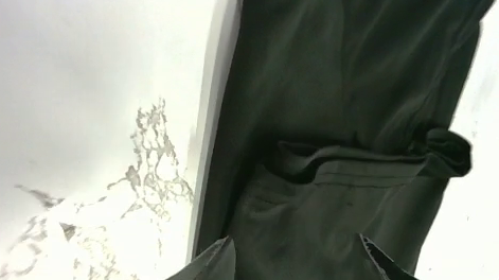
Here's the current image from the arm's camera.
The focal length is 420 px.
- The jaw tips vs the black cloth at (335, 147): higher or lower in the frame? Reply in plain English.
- The jaw tips are lower in the frame.
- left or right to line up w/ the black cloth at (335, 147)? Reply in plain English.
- Looks like right.
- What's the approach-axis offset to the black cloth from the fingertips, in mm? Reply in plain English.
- Approximately 76 mm.
